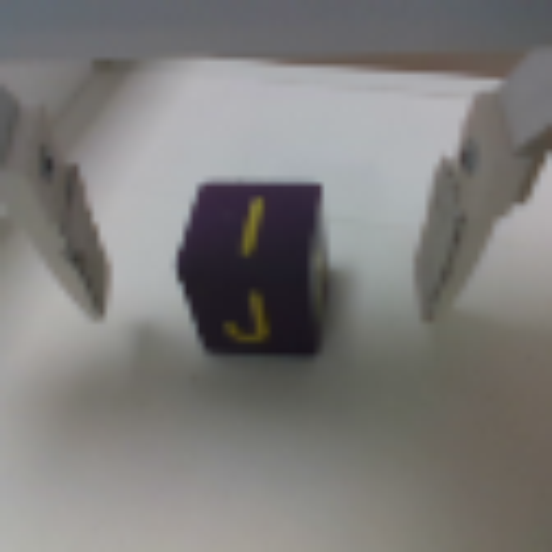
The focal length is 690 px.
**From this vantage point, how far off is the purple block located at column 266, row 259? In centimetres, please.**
15.6 cm

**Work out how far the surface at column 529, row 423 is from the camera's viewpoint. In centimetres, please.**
16.2 cm

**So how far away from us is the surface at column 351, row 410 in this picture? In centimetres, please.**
16.9 cm

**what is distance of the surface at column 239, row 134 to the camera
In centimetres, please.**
25.2 cm

